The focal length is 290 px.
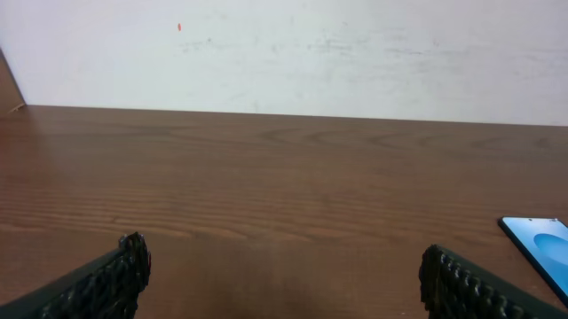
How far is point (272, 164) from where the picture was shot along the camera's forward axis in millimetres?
452

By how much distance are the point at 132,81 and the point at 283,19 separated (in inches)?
12.93

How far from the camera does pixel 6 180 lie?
1.281ft

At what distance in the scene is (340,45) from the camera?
0.547 m

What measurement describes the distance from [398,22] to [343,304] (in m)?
0.490

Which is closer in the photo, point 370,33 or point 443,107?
point 370,33

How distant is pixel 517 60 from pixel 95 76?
2.758ft

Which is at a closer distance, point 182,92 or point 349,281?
point 349,281

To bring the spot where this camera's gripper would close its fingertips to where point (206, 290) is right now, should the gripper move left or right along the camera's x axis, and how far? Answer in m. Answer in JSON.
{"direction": "left", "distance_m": 0.073}

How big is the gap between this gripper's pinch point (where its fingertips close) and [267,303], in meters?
0.188

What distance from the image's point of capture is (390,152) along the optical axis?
49.7 cm

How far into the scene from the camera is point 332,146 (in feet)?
1.665

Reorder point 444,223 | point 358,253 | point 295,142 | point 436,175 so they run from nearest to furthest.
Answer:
point 358,253 < point 444,223 < point 436,175 < point 295,142

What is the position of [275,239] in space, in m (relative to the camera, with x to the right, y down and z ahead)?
(-0.012, 0.089, 0.321)

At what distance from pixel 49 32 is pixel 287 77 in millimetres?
458

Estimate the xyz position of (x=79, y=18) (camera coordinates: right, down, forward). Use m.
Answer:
(-0.382, -0.262, 0.527)

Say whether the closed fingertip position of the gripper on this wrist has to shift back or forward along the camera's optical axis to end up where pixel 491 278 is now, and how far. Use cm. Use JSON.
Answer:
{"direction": "back", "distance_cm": 2.4}

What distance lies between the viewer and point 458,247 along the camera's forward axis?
320 millimetres

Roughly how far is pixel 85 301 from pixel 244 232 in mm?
262

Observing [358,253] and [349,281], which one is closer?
[349,281]

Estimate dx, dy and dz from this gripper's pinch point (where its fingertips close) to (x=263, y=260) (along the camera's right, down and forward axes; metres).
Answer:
(-0.023, 0.069, 0.201)

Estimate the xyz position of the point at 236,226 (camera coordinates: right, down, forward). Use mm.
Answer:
(-58, 77, 336)

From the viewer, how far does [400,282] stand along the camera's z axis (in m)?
0.281

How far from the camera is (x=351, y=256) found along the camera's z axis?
30.5 cm

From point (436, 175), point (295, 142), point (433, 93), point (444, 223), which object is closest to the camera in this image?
point (444, 223)

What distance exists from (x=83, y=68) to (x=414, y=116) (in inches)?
27.19

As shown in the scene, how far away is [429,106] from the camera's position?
0.608 m
